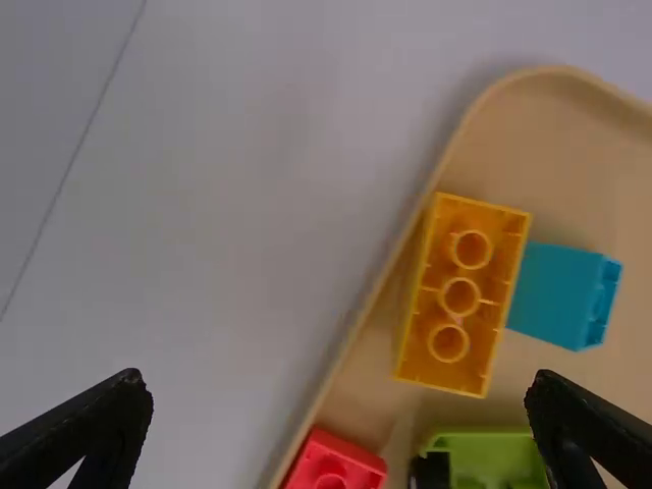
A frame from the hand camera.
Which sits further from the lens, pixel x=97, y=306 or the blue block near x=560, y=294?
Pixel x=97, y=306

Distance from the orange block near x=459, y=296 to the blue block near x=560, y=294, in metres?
0.033 metres

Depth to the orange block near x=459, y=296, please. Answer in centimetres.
13.8 centimetres

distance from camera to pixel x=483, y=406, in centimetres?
16.0 centimetres

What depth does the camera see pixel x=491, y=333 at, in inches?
5.4 inches

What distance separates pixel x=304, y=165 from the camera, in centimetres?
15.6 centimetres

